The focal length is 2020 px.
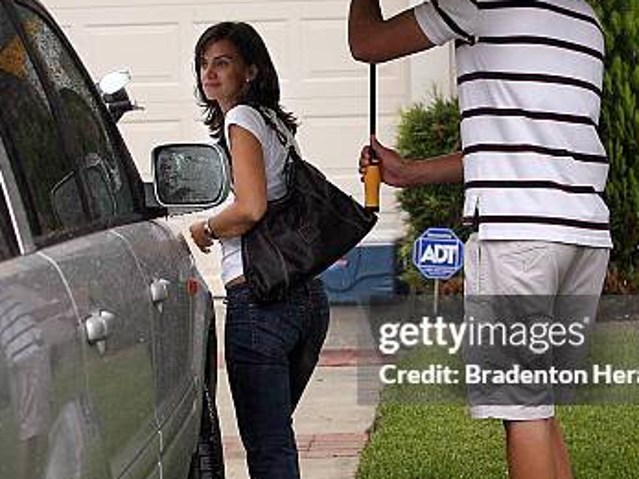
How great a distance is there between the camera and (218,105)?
6021mm

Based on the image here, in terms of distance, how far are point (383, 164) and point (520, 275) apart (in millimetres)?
652

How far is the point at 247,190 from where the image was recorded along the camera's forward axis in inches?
224

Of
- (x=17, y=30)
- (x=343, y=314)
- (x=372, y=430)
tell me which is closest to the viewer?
(x=17, y=30)

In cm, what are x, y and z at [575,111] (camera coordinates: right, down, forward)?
(68, -34, 537)

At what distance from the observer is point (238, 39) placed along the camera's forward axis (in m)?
5.94

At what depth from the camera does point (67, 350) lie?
3.58 m

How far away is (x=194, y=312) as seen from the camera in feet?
17.9

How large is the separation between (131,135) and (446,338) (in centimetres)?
278

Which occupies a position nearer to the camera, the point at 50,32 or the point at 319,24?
the point at 50,32

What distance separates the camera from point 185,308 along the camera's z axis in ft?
17.3

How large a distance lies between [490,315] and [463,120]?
1.75 ft

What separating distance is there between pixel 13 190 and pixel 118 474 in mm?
649

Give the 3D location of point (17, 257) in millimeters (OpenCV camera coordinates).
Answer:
(-534, 31, 3566)

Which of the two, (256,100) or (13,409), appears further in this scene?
(256,100)

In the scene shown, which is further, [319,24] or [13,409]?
[319,24]

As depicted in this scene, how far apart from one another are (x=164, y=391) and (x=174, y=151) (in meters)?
0.89

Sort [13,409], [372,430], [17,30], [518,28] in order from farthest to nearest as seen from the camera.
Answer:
1. [372,430]
2. [518,28]
3. [17,30]
4. [13,409]

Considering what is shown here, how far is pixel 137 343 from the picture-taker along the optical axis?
4.32m

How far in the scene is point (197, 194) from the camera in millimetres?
5378

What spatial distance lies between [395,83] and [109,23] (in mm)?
1841

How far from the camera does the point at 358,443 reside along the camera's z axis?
8447mm

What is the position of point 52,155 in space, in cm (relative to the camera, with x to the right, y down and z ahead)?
(-56, -18, 426)
